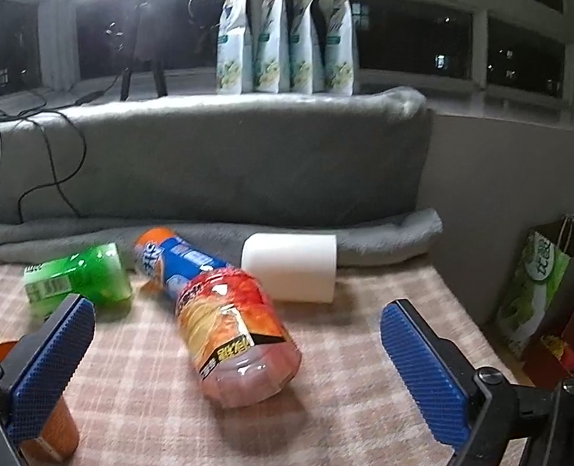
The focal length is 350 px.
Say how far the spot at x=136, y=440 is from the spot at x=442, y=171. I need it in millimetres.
502
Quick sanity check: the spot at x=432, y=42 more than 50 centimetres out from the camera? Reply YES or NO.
YES
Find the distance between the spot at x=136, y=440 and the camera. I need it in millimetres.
223
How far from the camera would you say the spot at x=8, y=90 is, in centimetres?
73
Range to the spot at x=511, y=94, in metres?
1.23
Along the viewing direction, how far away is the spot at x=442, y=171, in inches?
19
